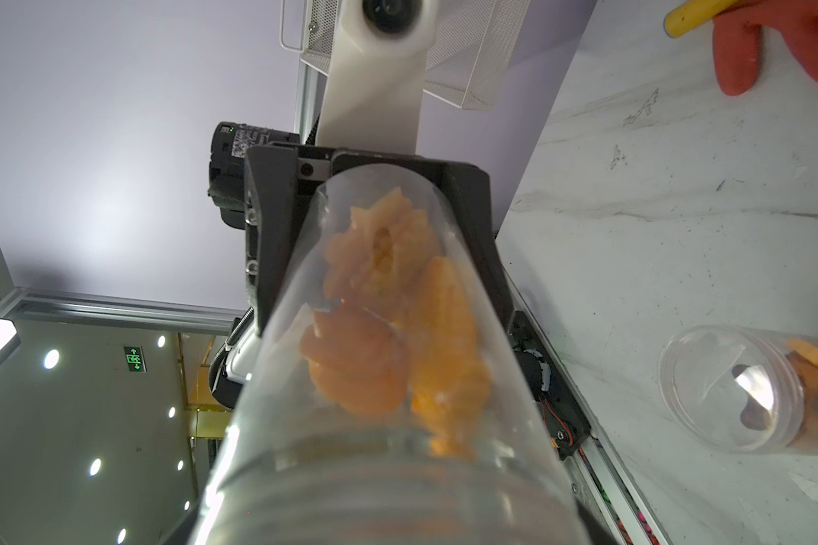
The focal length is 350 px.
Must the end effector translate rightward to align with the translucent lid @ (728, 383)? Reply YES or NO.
YES
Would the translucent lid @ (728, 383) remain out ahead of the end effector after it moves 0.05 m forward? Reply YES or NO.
YES
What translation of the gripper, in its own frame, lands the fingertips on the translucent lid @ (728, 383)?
right by 0.189 m, down by 0.057 m, forward by 0.080 m
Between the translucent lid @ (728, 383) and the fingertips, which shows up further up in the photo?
the translucent lid @ (728, 383)
